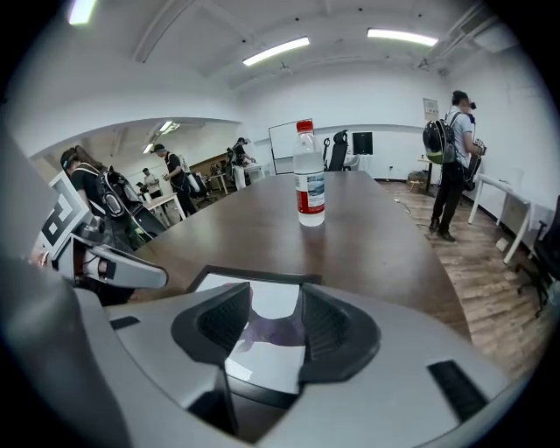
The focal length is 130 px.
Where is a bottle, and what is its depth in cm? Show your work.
Location: (309, 188)
Opposite edges: (293, 174), (324, 172)
Apparent span = sqrt((324 - 293)^2 + (174 - 172)^2) = 31 px
Physical span: about 6.2 cm
Distance = focal length * physical span / apparent span = 130 * 6.2 / 31 = 26.0 cm
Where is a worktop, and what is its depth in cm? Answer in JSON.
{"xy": [367, 236], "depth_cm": 23.8}
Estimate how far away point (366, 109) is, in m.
2.183
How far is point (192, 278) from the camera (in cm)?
21.3
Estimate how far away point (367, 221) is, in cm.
28.3
